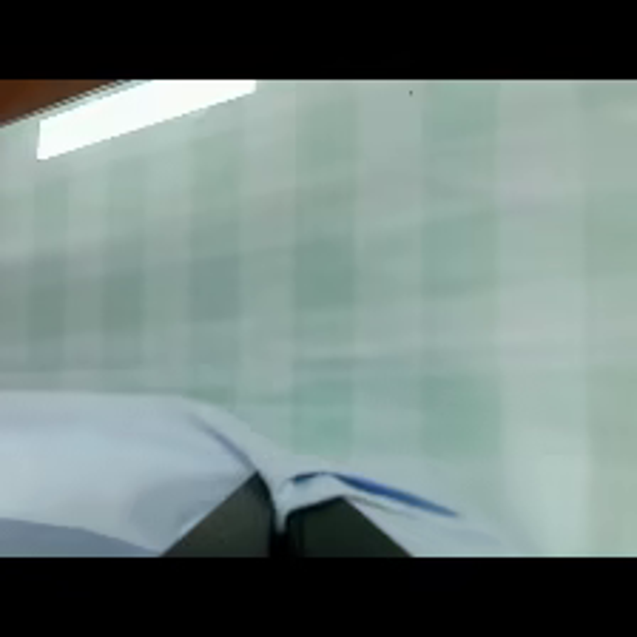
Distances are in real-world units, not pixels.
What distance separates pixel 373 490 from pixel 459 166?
0.176 meters

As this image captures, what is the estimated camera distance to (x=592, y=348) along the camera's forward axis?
0.981 ft

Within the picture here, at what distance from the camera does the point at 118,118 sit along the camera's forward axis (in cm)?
46.9

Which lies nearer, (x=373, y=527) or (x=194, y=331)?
(x=373, y=527)

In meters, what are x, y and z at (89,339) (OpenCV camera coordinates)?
(-0.134, -0.010, 0.467)

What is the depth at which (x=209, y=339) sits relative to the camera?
0.413 m

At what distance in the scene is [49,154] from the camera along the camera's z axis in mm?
502

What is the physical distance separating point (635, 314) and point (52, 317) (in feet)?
1.251

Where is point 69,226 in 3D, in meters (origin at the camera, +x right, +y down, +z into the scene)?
(-0.153, -0.094, 0.481)

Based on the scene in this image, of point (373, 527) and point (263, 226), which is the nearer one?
point (373, 527)

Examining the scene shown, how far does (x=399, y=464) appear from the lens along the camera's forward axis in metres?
0.342

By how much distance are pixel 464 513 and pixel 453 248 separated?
134mm

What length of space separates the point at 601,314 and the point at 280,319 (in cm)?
17.1

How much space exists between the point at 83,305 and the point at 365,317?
0.220 metres

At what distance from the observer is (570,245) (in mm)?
307

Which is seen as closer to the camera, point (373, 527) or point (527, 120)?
point (373, 527)

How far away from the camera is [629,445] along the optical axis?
288mm

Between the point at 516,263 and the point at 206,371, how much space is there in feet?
0.640

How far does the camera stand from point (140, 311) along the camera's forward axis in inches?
17.49

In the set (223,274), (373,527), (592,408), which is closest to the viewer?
(373,527)

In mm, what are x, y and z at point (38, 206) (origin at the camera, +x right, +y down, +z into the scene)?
(-182, -113, 498)

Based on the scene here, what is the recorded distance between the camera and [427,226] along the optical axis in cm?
34.4

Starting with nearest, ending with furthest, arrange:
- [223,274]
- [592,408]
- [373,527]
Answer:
[373,527]
[592,408]
[223,274]
